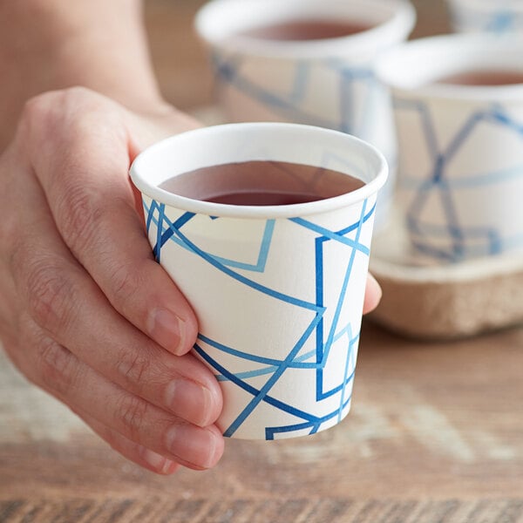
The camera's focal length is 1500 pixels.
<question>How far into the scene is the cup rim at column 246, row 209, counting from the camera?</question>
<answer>35.7 cm.</answer>
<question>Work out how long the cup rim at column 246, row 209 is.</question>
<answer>6.3 cm.</answer>
